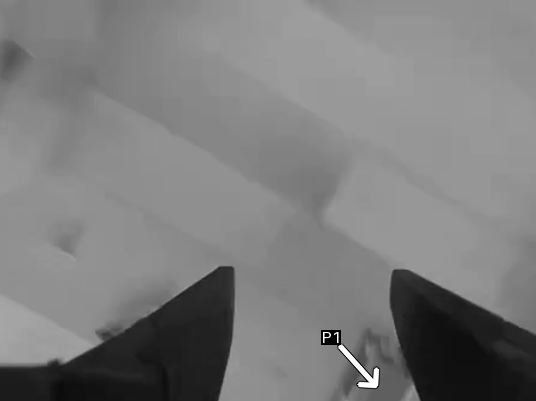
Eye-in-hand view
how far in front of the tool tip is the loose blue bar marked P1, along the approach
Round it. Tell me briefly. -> Approximately 8 centimeters.
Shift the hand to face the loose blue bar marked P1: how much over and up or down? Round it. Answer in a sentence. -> I'd say 5 centimeters right and 12 centimeters down.
